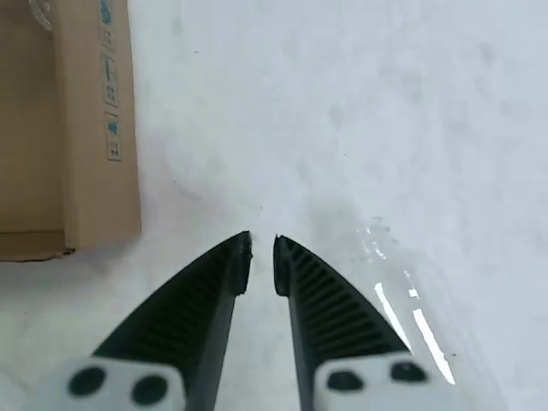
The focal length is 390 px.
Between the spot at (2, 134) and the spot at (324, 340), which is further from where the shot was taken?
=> spot at (2, 134)
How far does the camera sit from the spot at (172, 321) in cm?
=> 9.4
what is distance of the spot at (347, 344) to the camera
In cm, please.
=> 8.8
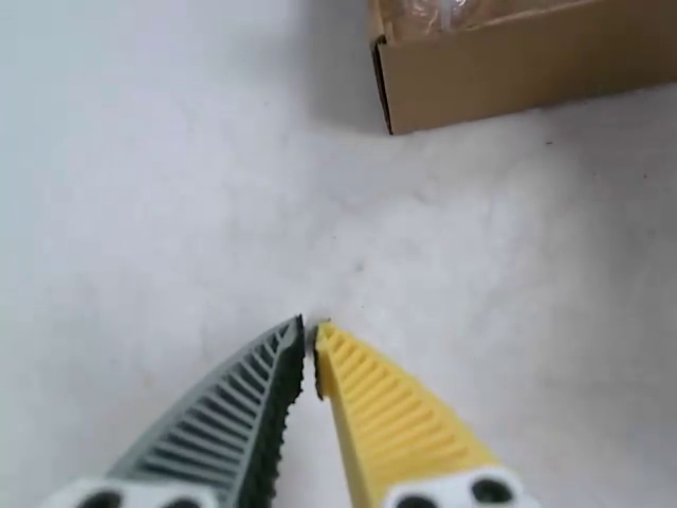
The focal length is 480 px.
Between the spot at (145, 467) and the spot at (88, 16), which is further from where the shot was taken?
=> spot at (88, 16)
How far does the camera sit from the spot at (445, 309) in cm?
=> 17.4
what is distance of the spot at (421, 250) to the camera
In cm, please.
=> 18.7
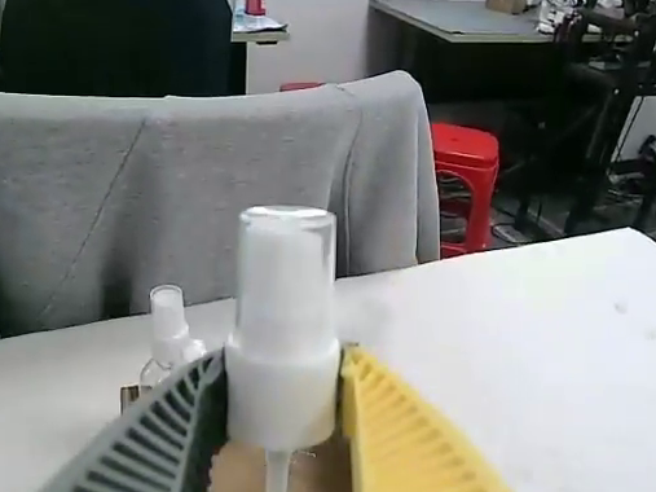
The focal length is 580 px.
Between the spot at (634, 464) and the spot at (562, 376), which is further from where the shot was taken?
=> spot at (562, 376)
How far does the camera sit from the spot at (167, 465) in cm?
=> 8.7
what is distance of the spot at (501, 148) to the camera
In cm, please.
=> 217.1
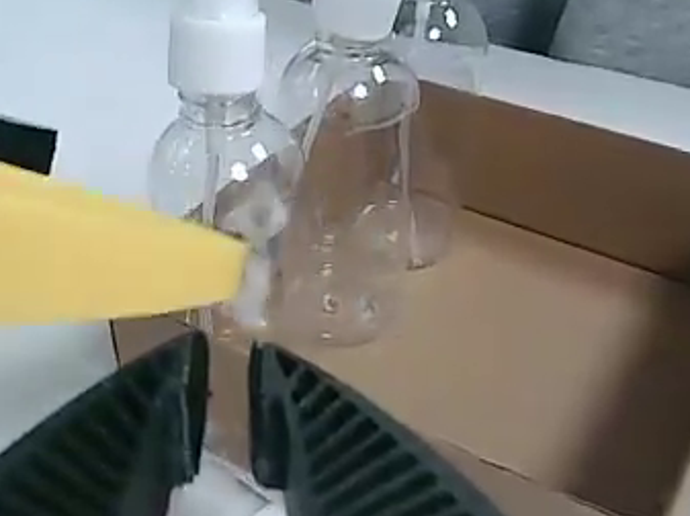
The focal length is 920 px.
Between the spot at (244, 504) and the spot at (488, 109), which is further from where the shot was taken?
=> spot at (488, 109)
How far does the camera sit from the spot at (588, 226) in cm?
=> 33.1
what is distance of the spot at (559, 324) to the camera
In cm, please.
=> 31.0
